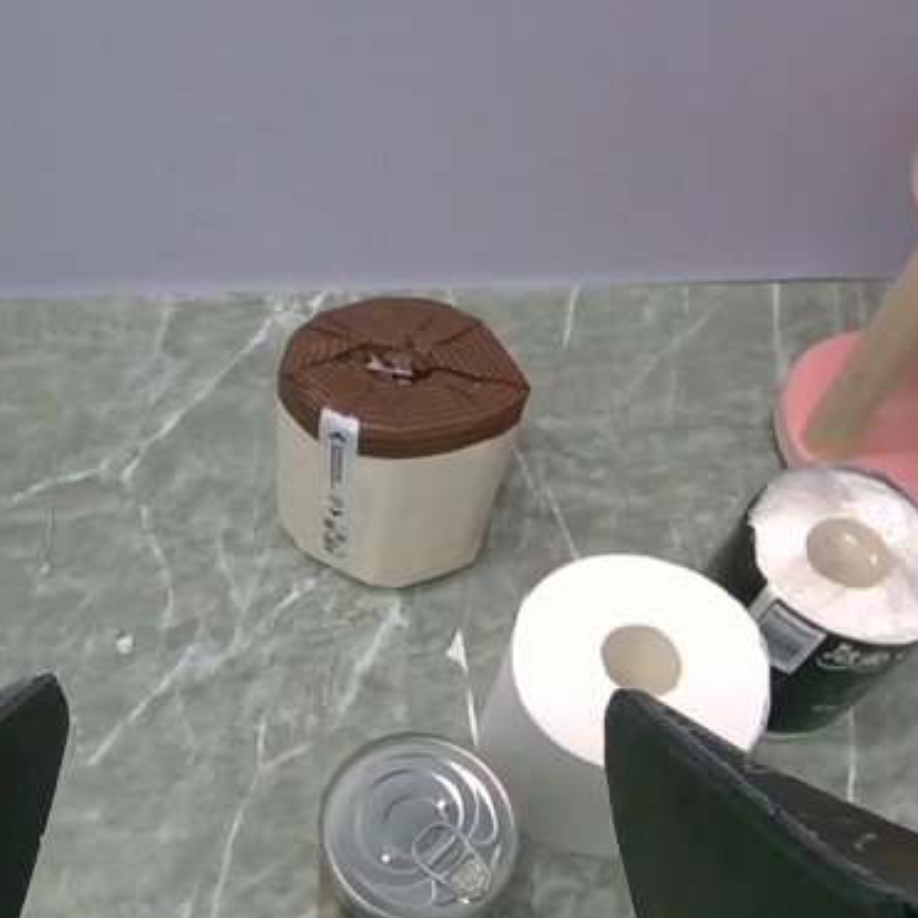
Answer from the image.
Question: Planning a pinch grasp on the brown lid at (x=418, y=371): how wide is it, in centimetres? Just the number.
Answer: 12.0

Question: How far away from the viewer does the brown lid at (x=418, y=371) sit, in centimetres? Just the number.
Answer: 47.2

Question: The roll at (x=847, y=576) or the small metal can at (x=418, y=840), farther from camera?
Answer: roll

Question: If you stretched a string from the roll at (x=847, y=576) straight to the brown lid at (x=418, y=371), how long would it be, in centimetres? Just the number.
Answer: 22.1

